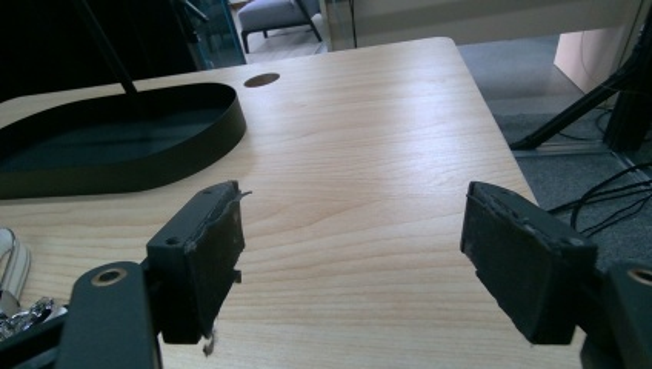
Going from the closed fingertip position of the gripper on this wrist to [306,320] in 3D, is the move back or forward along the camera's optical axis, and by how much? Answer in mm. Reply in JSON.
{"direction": "forward", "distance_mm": 40}

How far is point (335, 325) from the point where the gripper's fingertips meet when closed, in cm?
6.6

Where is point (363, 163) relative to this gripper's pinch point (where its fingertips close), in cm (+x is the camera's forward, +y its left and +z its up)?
(13.2, -1.9, 2.1)

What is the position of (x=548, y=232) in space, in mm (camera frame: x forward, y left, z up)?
(68, -46, -10)

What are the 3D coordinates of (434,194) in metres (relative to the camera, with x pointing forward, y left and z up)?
(0.205, -0.067, -0.006)

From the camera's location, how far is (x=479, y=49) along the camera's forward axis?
2226mm

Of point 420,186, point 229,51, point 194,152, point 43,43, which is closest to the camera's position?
point 420,186

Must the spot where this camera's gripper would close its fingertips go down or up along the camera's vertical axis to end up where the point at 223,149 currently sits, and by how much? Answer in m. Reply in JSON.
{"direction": "up", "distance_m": 0.036}

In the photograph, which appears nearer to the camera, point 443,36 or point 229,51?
point 443,36

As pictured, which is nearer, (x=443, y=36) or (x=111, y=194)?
(x=111, y=194)

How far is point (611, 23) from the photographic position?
4.090 ft

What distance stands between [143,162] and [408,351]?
0.227m

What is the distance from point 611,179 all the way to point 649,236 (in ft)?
0.759

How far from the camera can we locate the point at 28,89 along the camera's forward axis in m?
1.255

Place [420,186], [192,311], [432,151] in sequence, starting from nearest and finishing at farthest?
[192,311] → [420,186] → [432,151]

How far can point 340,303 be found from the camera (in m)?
0.156

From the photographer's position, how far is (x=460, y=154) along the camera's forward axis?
233 mm

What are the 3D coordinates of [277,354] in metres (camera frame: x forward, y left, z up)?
(0.142, 0.020, -0.072)

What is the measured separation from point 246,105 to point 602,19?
1492 mm

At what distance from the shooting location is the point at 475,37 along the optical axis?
4.402 feet

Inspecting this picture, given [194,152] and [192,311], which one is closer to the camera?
[192,311]

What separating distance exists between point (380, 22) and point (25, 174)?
4.511 feet

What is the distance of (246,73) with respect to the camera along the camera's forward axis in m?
0.487

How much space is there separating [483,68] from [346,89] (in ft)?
6.360

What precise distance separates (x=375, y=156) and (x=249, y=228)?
105 mm

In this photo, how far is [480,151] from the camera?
0.232m

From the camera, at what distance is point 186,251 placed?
0.067 meters
